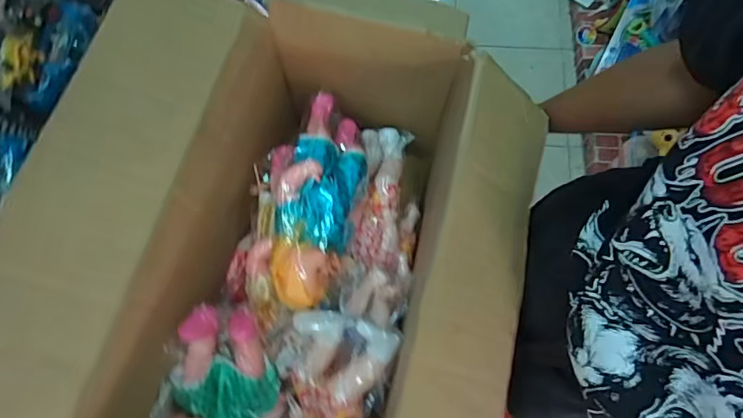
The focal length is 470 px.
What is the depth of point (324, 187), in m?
0.63
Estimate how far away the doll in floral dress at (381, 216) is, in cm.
74.3
